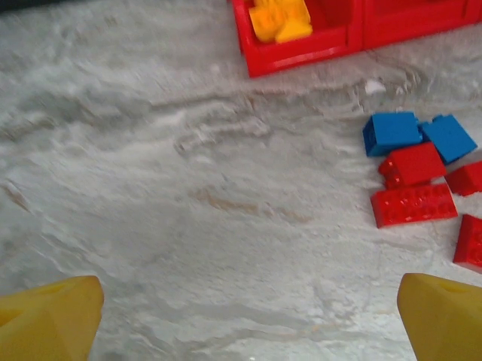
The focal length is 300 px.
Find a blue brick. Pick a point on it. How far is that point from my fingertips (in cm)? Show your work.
Where the fingertips would meet: pixel (248, 291), depth ≈ 9.3 cm
Blue brick: pixel (388, 131), depth ≈ 26.9 cm
Ahead = object depth - fingertip depth = 26.9 - 9.3 = 17.6 cm
Right of the fingertips ≈ 13.1 cm
Down from the fingertips ≈ -8.0 cm
Distance = √(ahead² + right² + down²) = √(17.6² + 13.1² + (-8.0)²) = 23.4 cm
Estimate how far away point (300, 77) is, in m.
0.333
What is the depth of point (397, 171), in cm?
26.1
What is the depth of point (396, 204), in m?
0.260
